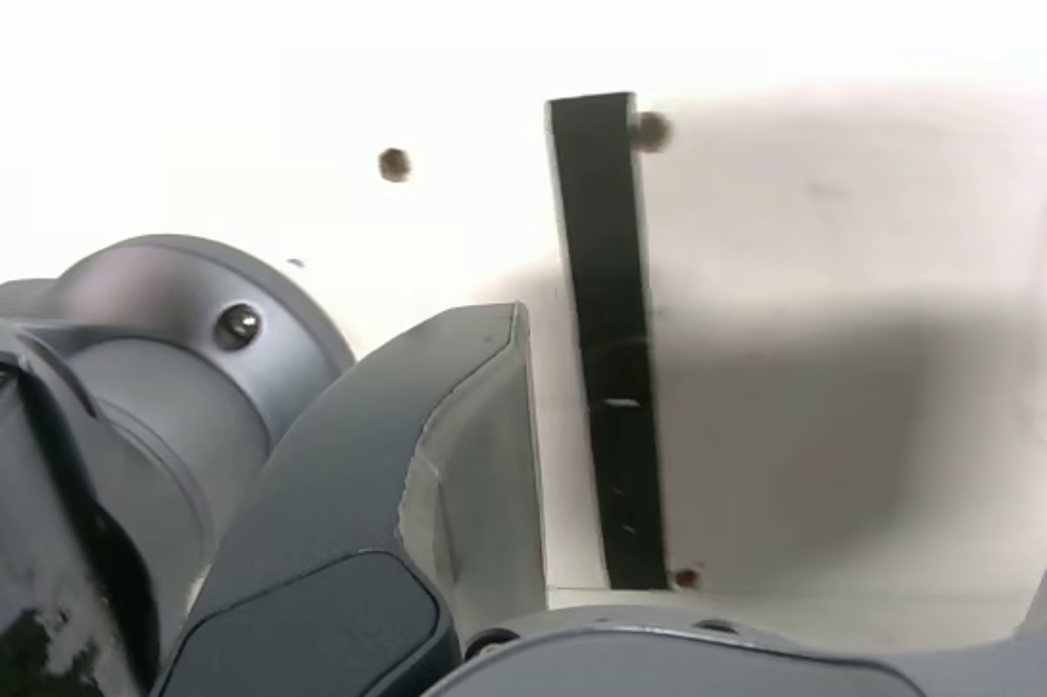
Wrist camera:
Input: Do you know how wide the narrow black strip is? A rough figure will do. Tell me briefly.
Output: roughly 18 mm
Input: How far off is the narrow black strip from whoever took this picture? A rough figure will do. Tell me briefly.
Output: 204 mm.
